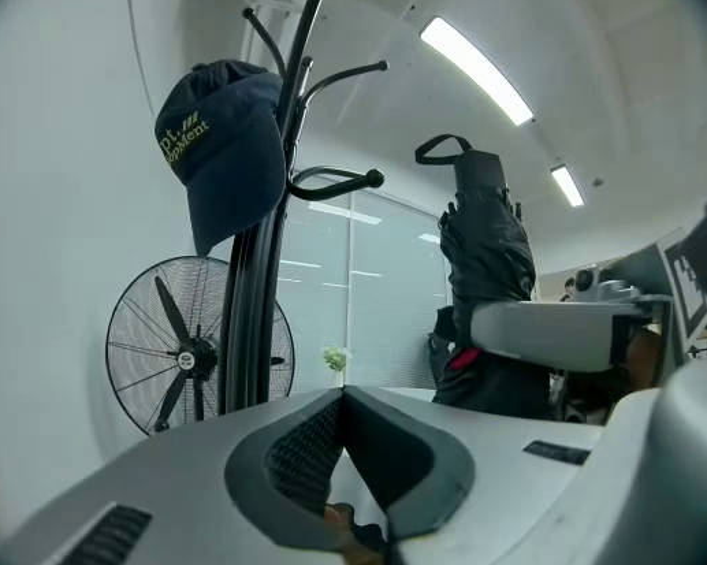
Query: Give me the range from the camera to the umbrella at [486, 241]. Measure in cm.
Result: 10
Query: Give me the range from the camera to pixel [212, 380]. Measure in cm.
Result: 67
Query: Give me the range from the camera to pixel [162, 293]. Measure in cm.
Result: 63
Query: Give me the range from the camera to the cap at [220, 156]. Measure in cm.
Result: 15
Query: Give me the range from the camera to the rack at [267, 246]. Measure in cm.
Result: 22
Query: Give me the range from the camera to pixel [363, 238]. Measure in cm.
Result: 171
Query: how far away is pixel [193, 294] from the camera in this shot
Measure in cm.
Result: 69
